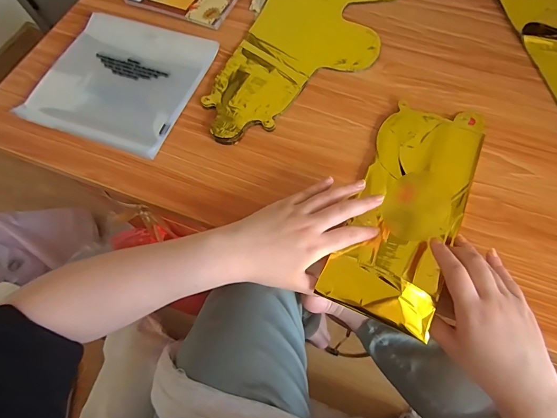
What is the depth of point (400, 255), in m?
0.386
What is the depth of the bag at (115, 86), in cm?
47.8
